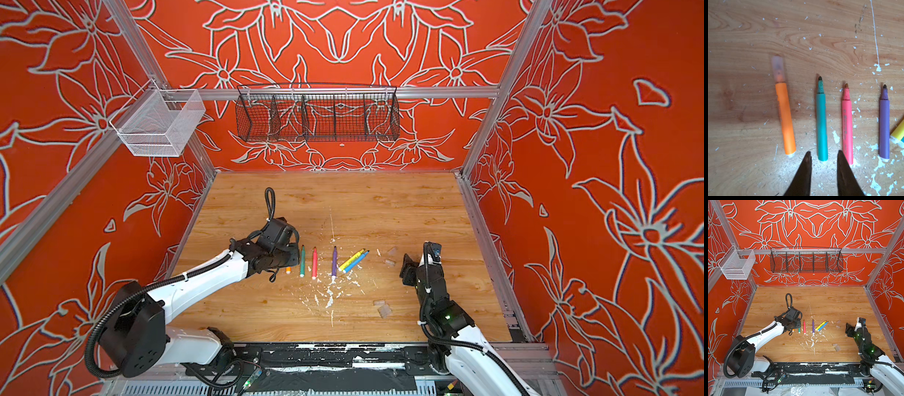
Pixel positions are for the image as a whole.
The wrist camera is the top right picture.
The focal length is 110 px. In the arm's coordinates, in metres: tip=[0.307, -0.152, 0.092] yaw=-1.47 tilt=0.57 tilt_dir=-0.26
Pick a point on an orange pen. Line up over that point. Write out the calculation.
Orange pen: pixel (785, 118)
Going straight down, the gripper lands at: (809, 132)
Gap right in the image: about -0.035 m
Gap up in the image: about 0.023 m
Image right, in the arm's axes = (cos(yaw), sin(yaw)) = (cos(-1.47), sin(-1.47)) = (0.101, -0.995)
Image up, in the arm's axes = (-sin(yaw), cos(yaw)) = (0.995, 0.101)
Move = gap right * image right + gap up * image up = -0.035 * (0.101, -0.995) + 0.023 * (0.995, 0.101) = (0.019, 0.037) m
Target = tip + move = (0.307, -0.152) + (0.019, 0.037) = (0.326, -0.115) m
Length of the move = sqrt(0.019^2 + 0.037^2) = 0.042 m
Lined up already (within 0.02 m)? 0.042 >= 0.02, so no
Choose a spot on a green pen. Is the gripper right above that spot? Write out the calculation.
Green pen: pixel (822, 125)
Going straight down, the gripper lands at: (809, 132)
Gap right in the image: about 0.017 m
Gap up in the image: about 0.011 m
Image right, in the arm's axes = (cos(yaw), sin(yaw)) = (cos(-1.47), sin(-1.47)) = (0.101, -0.995)
Image up, in the arm's axes = (-sin(yaw), cos(yaw)) = (0.995, 0.101)
Move = gap right * image right + gap up * image up = 0.017 * (0.101, -0.995) + 0.011 * (0.995, 0.101) = (0.013, -0.016) m
Target = tip + move = (0.307, -0.152) + (0.013, -0.016) = (0.320, -0.168) m
Length of the move = sqrt(0.013^2 + (-0.016)^2) = 0.021 m
Lined up (within 0.02 m)? 0.021 >= 0.02, so no
